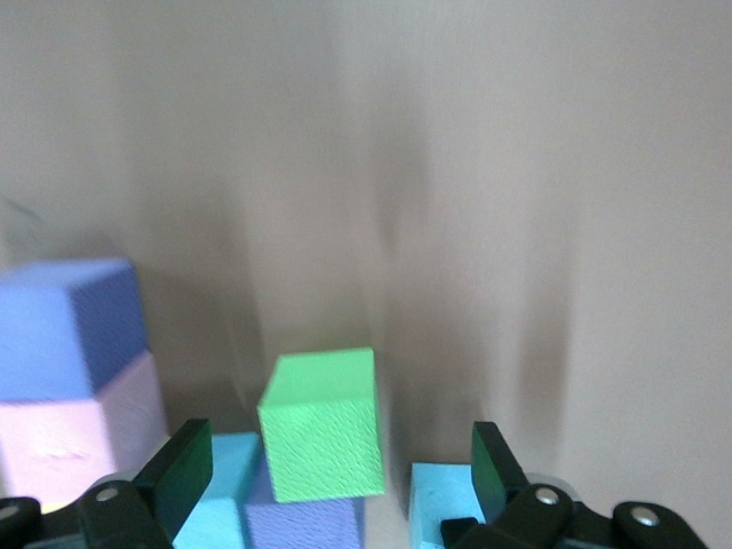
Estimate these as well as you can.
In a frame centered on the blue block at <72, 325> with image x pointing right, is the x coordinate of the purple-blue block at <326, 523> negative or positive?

positive

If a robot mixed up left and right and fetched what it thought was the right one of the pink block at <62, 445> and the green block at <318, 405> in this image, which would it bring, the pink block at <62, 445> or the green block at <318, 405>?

the pink block

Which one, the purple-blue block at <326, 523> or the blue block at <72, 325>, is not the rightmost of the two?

the blue block

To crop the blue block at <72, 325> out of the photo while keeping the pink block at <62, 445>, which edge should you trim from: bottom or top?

top

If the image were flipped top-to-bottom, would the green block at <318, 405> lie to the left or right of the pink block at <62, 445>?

right

